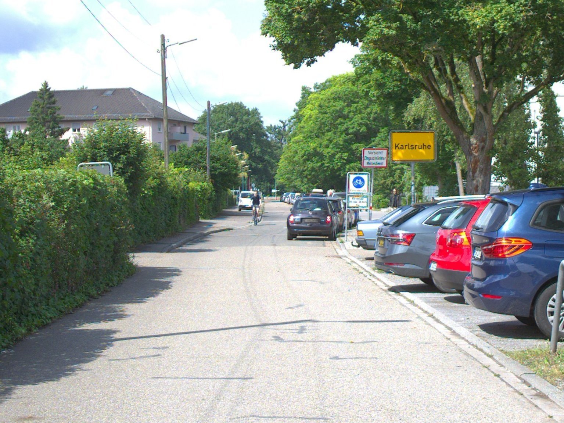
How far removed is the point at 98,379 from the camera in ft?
34.5

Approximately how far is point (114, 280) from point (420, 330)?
740 centimetres

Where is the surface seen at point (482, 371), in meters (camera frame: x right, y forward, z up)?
(1.78, 11.18, -1.41)

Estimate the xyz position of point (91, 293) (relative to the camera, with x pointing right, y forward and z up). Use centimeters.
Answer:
(-279, 1838, -119)

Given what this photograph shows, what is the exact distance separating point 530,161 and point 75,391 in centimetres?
3249

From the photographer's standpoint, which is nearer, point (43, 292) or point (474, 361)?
point (474, 361)

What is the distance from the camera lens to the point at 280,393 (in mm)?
9886

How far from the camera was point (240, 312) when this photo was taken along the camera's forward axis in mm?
16794

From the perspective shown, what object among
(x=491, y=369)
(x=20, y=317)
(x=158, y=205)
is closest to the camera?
(x=491, y=369)

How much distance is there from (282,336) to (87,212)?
4932mm

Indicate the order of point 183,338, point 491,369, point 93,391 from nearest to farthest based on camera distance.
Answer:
point 93,391 → point 491,369 → point 183,338

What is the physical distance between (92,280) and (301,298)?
316 centimetres

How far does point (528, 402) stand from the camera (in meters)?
9.52

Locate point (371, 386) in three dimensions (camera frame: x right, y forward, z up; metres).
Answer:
(0.73, 10.21, -1.41)

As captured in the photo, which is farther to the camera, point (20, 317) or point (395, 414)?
point (20, 317)

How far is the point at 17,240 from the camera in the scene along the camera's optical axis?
1275cm

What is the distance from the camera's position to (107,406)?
9.15m

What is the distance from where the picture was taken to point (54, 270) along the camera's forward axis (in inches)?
583

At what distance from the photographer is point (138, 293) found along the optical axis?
19955 mm

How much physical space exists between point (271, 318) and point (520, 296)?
389cm

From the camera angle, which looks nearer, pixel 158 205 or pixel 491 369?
pixel 491 369

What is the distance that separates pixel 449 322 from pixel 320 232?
93.0 ft

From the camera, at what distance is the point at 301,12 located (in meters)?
23.6
